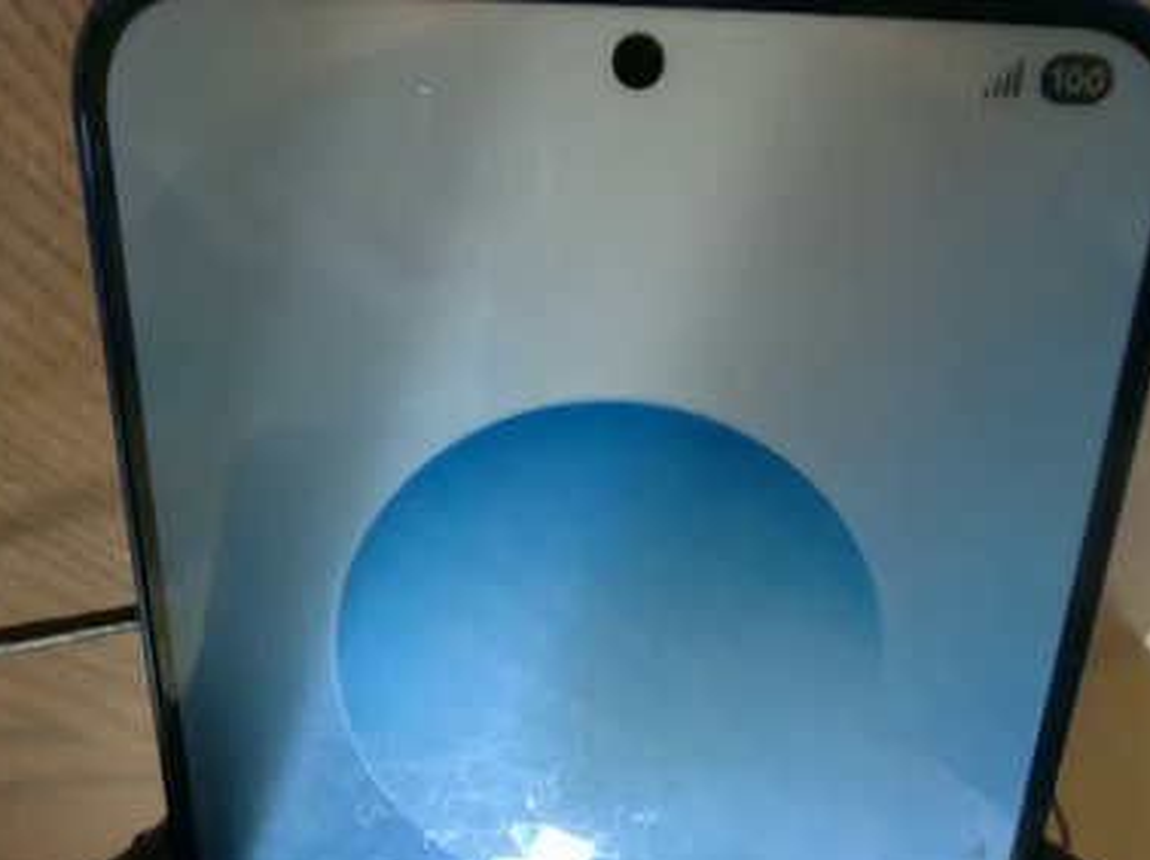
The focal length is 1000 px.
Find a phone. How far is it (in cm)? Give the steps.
Pixel: (632, 306)
Edges: (135, 548), (1105, 548)
Span in pixels = 1105 − 135 = 970 px
True span ≈ 7.5 cm
Depth = focal length × true span ÷ span in pixels = 1000 × 7.5 ÷ 970 = 7.7 cm
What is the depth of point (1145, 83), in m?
0.064
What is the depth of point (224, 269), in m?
0.071
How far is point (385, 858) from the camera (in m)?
0.087
